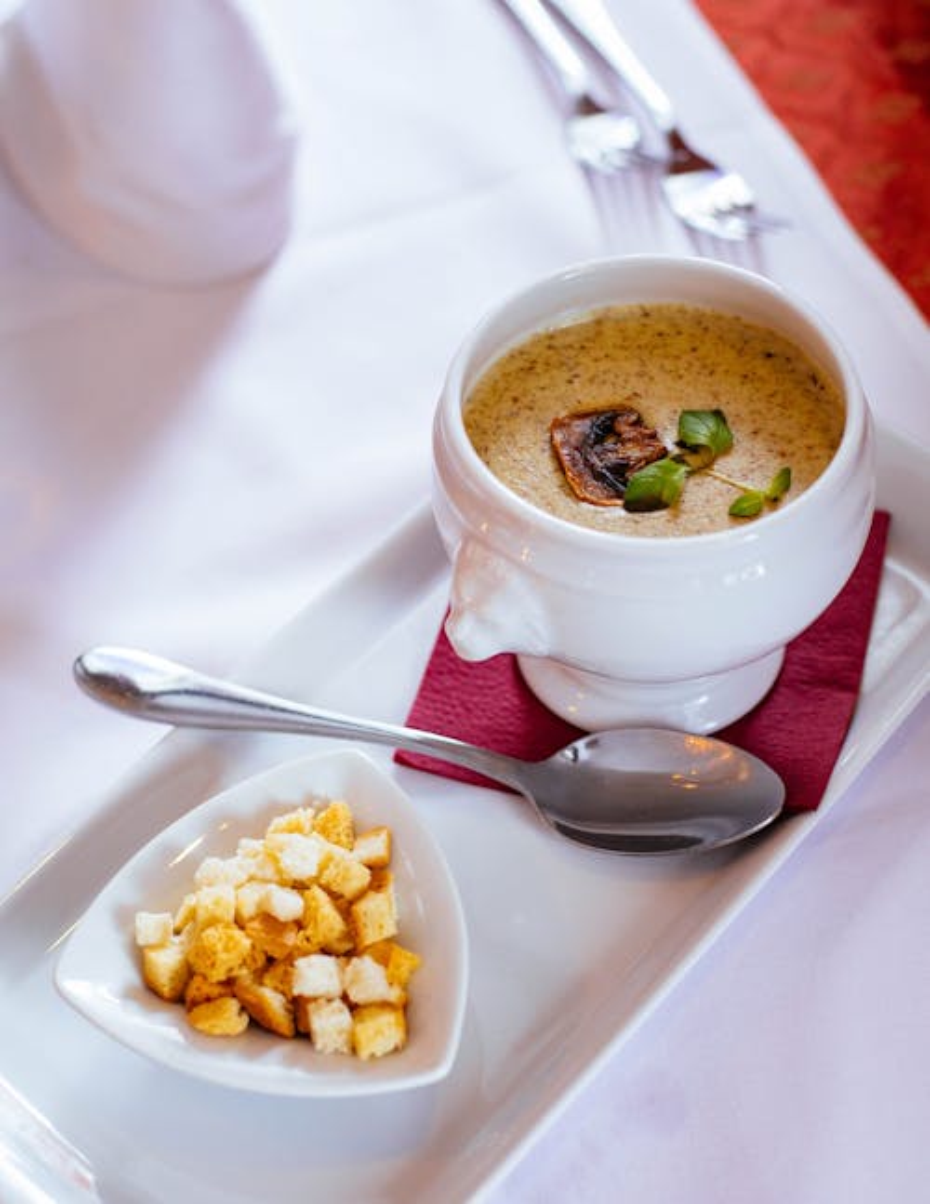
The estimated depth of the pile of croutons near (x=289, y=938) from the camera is 59.1 centimetres.
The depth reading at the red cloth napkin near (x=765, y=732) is 64.7 centimetres.
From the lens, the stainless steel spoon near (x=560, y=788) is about 63.7 centimetres away.
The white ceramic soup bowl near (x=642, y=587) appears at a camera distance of 58.4 centimetres.
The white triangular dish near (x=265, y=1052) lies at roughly 58.0 centimetres from the camera.
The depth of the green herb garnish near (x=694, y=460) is 62.0 centimetres.
